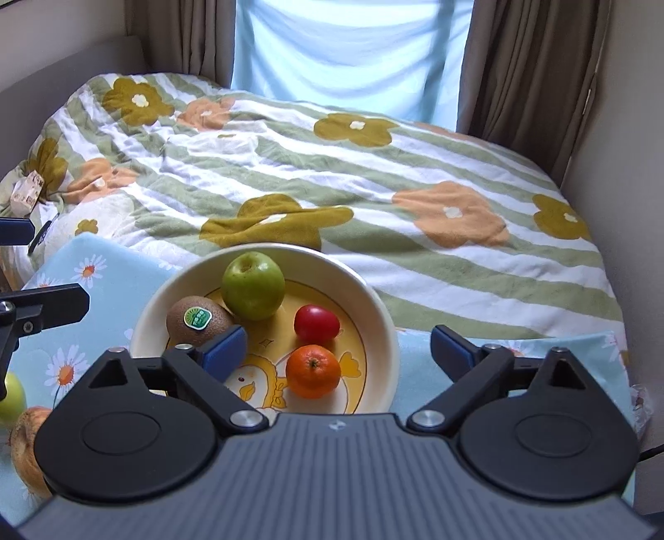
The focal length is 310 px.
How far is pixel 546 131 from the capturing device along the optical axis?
1.021 metres

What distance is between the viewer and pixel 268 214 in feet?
2.106

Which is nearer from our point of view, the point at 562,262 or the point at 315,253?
the point at 315,253

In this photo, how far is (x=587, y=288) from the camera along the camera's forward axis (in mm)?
500

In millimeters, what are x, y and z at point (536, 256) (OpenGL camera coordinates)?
(455, -2, -597)

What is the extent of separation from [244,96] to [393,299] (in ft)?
3.360

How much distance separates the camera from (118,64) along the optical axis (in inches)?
39.22

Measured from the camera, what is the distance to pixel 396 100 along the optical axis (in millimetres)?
1295

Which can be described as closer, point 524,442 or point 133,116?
point 524,442

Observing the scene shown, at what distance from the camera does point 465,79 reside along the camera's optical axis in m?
1.056

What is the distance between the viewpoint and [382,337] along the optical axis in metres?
0.223

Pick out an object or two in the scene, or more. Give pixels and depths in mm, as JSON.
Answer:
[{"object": "kiwi", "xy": [198, 321], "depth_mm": 203}, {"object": "orange", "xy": [311, 371], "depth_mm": 195}, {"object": "red tomato", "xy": [316, 322], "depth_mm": 228}, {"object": "green apple", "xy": [253, 286], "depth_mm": 224}, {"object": "bowl", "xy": [385, 332], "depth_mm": 221}]

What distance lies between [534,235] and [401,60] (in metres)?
0.990

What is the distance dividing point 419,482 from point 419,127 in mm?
1140

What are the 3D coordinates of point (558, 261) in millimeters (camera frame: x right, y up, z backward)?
(509, -15, -575)

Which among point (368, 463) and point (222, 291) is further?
point (222, 291)

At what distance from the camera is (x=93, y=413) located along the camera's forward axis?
4.6 centimetres

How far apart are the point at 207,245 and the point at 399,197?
449 mm
